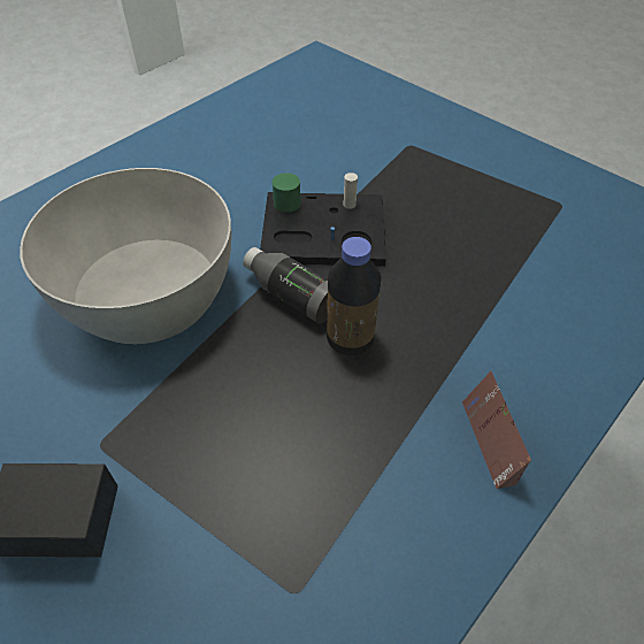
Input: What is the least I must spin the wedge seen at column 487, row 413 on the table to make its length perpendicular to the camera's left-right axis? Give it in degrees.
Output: 11 deg
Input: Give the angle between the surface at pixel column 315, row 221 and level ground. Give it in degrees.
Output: 0 deg
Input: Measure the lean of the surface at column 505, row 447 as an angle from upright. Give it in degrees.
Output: 20 deg
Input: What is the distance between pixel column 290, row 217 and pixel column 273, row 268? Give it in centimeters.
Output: 14.2 cm
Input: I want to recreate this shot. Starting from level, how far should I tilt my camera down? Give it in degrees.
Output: 51 deg
